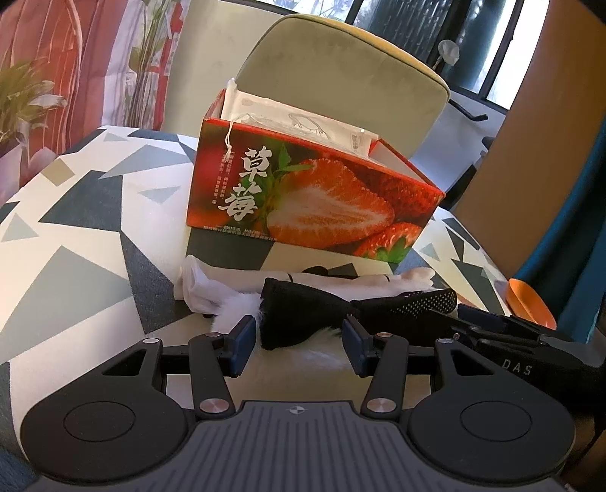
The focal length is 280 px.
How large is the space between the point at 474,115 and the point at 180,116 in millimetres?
1734

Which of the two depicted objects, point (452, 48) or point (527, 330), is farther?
point (452, 48)

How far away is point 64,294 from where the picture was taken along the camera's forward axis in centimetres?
18.2

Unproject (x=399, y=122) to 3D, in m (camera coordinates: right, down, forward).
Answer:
(0.218, -0.291, 0.538)

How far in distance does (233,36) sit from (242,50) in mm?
104

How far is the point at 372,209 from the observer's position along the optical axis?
1.093 feet

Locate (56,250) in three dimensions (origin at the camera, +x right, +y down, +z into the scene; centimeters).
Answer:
(-24.4, -0.6, 20.7)

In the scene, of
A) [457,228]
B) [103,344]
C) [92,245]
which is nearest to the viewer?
[103,344]

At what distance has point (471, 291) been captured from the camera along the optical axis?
431 mm

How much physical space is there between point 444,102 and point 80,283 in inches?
27.25

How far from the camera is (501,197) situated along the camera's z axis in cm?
64.0

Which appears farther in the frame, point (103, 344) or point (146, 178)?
point (146, 178)

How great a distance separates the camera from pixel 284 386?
200mm

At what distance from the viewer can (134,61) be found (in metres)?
0.467

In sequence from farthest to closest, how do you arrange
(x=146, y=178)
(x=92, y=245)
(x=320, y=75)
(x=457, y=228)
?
1. (x=457, y=228)
2. (x=320, y=75)
3. (x=146, y=178)
4. (x=92, y=245)

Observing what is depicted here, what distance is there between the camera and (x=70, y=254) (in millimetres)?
212

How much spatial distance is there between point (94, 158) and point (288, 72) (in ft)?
1.235

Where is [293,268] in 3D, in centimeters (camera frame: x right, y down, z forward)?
(-0.5, 1.4, 32.2)

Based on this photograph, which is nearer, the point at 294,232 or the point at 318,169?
the point at 318,169

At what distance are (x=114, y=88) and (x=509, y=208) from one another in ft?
3.360

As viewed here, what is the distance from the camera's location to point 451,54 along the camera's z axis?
1381mm

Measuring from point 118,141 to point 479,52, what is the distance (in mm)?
2185

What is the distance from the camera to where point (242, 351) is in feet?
0.355
